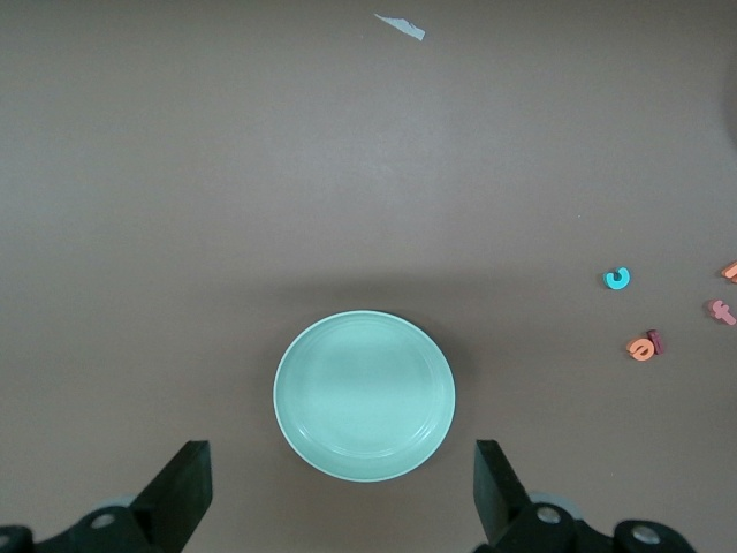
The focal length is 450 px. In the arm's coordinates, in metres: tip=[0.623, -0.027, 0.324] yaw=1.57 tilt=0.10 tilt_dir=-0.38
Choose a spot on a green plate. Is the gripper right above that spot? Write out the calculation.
Green plate: at (364, 391)
Going straight down, the gripper lands at: (373, 284)
Gap right in the image ≈ -0.013 m
Gap up in the image ≈ -0.121 m
Image right, in the arm's axes = (cos(yaw), sin(yaw)) = (cos(1.57), sin(1.57)) = (0.001, 1.000)
Image up, in the arm's axes = (-sin(yaw), cos(yaw)) = (-1.000, 0.001)
Move = gap right × image right + gap up × image up = -0.013 × (0.001, 1.000) + (-0.121) × (-1.000, 0.001) = (0.121, -0.013) m
Target = tip + move = (0.623, -0.027) + (0.121, -0.013) = (0.744, -0.040) m
Length of the move = √(0.121² + (-0.013)²) = 0.122 m
Lined up (within 0.02 m)? 0.122 ≥ 0.02, so no
